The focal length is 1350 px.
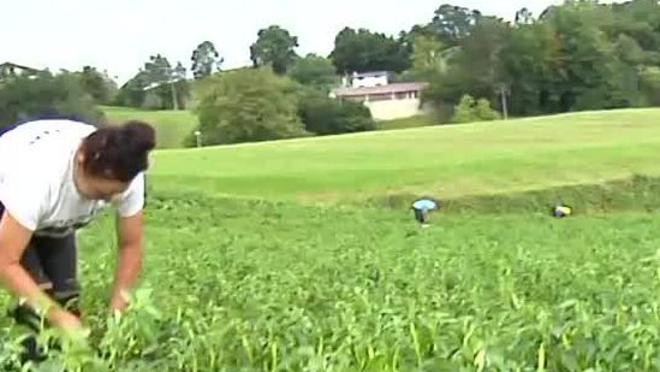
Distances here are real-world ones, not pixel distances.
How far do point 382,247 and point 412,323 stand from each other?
11557 millimetres

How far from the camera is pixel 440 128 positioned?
6003cm

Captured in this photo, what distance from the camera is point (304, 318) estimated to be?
518 centimetres

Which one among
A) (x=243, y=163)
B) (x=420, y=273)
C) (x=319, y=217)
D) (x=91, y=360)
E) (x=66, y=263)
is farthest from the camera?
(x=243, y=163)

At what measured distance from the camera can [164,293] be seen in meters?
7.57

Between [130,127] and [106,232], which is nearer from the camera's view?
[130,127]

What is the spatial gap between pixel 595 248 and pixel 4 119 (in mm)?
45020

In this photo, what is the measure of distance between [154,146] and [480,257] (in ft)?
23.5

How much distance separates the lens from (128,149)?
5.02 metres

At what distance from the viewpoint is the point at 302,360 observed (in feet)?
13.4

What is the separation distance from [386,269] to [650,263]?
91.8 inches

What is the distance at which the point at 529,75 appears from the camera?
7972cm

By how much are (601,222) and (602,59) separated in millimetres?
53087

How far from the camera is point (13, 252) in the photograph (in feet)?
16.8

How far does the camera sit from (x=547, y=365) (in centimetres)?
411

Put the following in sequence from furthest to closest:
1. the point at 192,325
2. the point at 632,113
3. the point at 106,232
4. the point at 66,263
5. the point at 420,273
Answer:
1. the point at 632,113
2. the point at 106,232
3. the point at 420,273
4. the point at 66,263
5. the point at 192,325

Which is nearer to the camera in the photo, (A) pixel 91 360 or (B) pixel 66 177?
(A) pixel 91 360

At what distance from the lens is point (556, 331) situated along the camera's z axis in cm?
426

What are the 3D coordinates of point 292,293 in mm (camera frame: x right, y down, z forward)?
(-209, 601, 7609)

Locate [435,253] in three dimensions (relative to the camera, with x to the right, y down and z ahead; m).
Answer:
(1.04, 0.66, 13.26)

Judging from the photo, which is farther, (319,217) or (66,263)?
(319,217)

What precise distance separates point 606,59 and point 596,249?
6682 centimetres

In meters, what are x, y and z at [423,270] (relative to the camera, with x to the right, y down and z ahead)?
(0.68, 0.61, 9.81)
